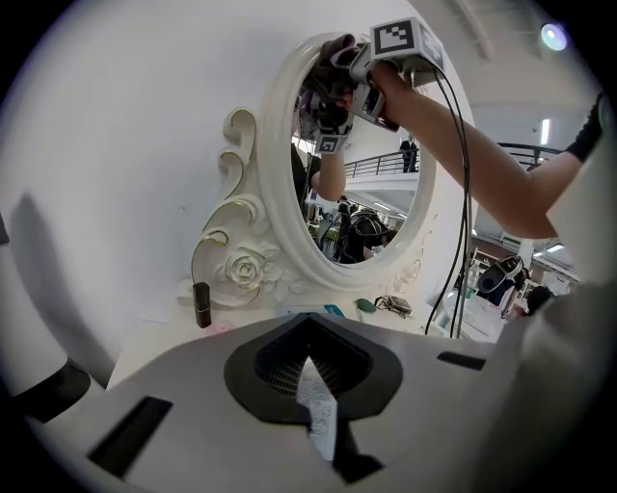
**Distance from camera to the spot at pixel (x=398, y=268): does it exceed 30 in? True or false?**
false

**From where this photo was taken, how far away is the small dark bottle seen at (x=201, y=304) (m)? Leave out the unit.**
0.170

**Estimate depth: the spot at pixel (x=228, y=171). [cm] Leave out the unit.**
17.7

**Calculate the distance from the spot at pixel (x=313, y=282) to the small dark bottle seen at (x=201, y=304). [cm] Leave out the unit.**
20.0

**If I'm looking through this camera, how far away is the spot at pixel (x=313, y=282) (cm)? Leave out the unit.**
28.6

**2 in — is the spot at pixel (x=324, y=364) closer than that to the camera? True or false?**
false

